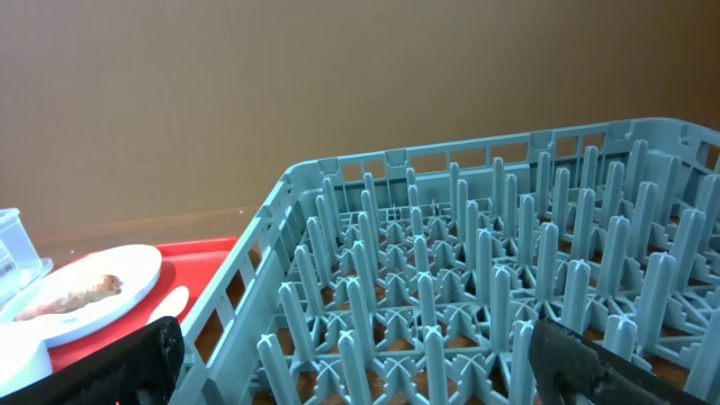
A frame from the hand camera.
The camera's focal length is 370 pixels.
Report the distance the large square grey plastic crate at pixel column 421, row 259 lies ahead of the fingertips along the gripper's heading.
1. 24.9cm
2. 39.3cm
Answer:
1.
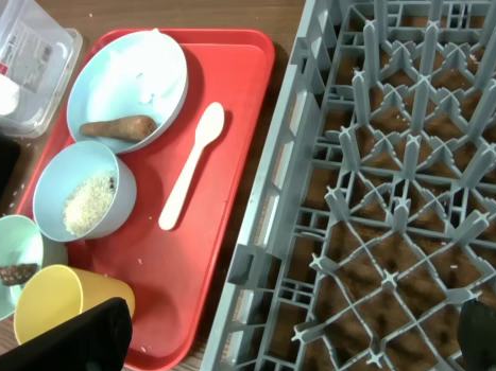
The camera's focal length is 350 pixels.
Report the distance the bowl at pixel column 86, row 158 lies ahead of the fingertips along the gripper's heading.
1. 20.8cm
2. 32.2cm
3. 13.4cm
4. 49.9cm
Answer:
2.
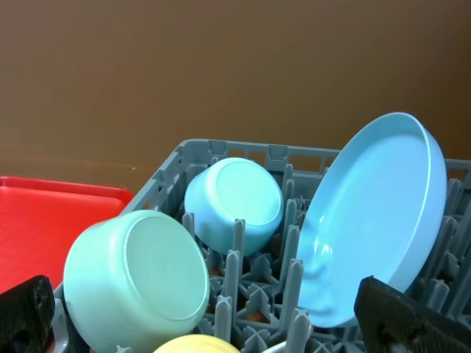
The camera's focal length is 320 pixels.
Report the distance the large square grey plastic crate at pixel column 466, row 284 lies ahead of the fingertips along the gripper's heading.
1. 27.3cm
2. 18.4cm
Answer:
2.
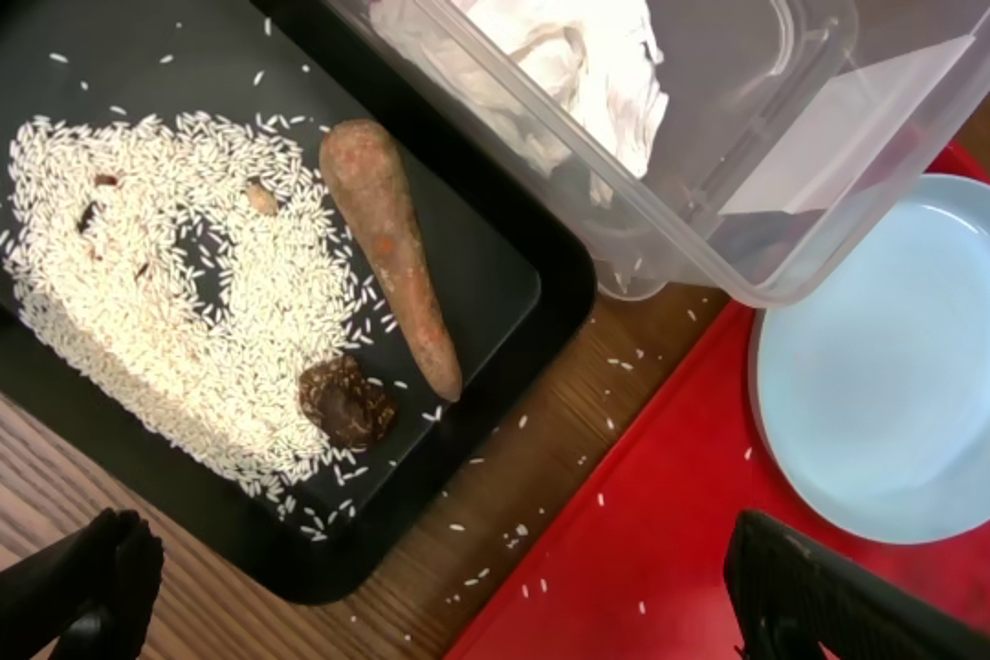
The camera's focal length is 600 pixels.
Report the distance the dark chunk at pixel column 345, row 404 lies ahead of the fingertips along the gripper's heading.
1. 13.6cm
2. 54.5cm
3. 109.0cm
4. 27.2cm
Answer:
1.
